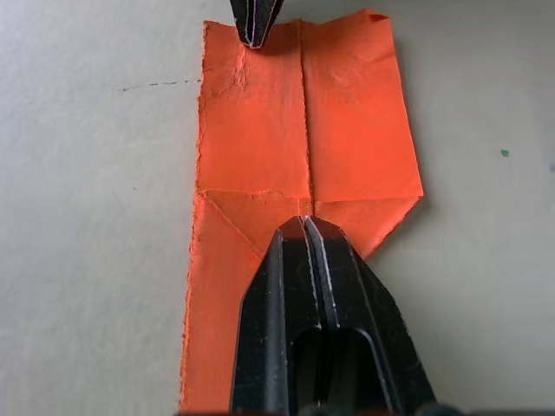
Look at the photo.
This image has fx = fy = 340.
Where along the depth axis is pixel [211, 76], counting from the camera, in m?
0.126 meters.
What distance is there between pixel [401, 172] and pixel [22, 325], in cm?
12.2 centimeters.
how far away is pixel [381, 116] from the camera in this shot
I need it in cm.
11.8 centimeters.
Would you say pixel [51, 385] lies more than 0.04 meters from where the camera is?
Yes.
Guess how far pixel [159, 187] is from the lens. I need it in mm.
111 millimeters.
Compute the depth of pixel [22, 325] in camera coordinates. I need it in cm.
9.6 centimeters.
